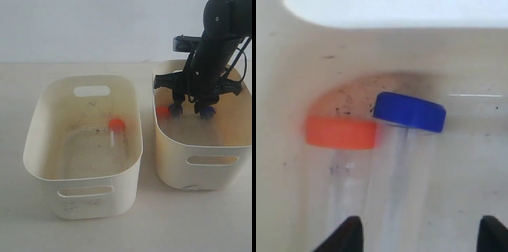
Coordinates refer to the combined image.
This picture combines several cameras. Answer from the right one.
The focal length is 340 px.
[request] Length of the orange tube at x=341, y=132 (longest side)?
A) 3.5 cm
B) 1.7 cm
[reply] A)
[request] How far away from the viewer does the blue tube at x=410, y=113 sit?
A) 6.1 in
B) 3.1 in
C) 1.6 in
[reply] A)
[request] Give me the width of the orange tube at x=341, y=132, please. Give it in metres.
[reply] 0.015 m
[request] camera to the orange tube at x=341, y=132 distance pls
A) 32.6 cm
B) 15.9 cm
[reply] B)
